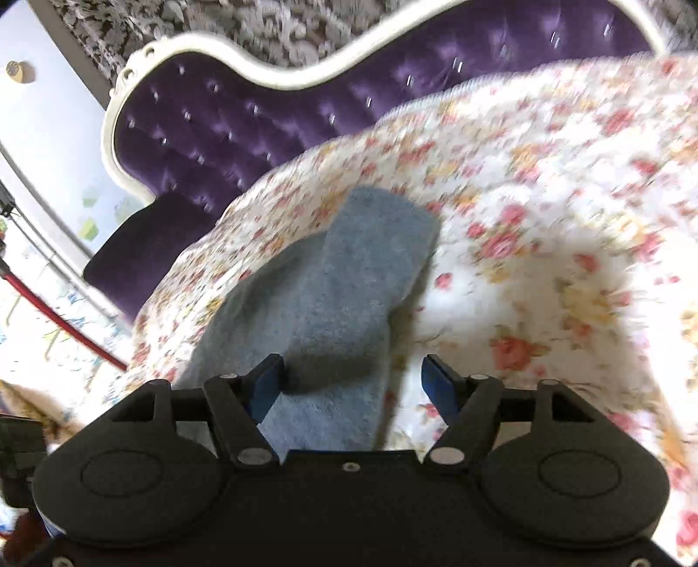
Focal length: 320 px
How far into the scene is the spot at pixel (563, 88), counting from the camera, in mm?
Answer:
292 millimeters.
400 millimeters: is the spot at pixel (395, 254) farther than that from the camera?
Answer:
No.
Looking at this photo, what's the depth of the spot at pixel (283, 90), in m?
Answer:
0.619 meters.
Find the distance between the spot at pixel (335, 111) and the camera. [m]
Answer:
0.606 meters.
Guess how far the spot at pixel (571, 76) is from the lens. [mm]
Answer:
296 millimeters.
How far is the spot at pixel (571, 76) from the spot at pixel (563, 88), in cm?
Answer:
4.2 centimeters.
